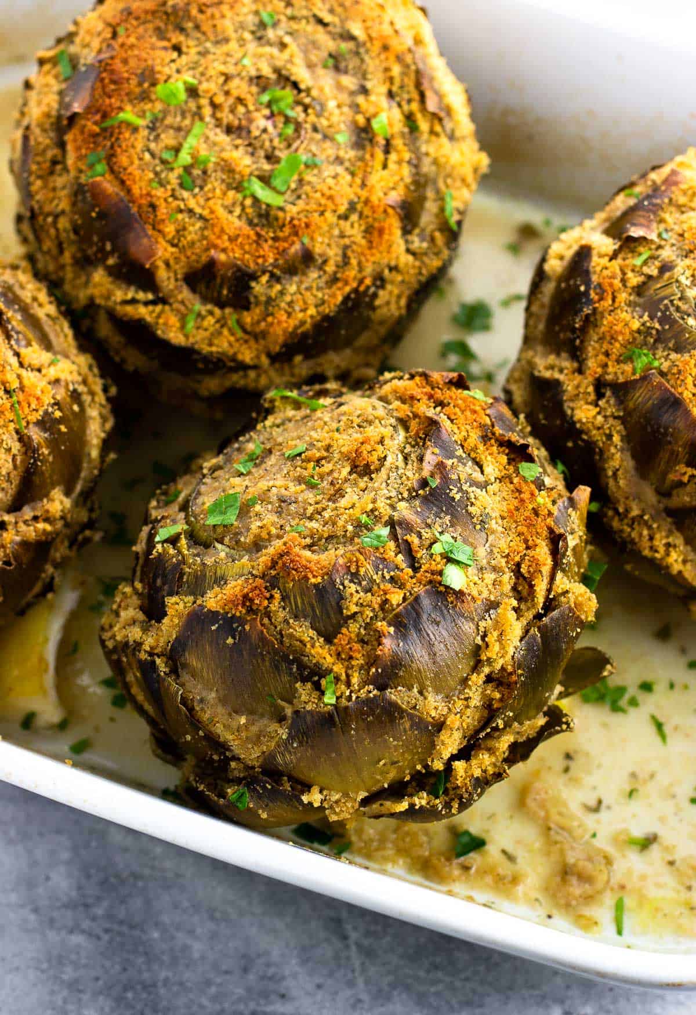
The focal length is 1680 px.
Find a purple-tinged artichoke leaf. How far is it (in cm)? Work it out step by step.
Position in the image: (353, 745)
Edge pixels: (262, 761), (437, 733)
Apparent span = sqrt((437 - 262)**2 + (761 - 733)**2) = 177 px
Actual span ~ 3.5 cm
Distance = focal length * actual span / apparent span = 1680 * 3.5 / 177 = 33.2 cm
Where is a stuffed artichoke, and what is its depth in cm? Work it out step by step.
Position in the image: (358, 608)
Edge pixels: (151, 726), (586, 490)
Apparent span = sqrt((586 - 151)**2 + (726 - 490)**2) = 495 px
Actual span ~ 10.0 cm
Distance = focal length * actual span / apparent span = 1680 * 10.0 / 495 = 33.9 cm
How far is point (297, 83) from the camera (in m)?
0.386
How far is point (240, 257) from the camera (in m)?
0.377
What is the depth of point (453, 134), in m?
0.407
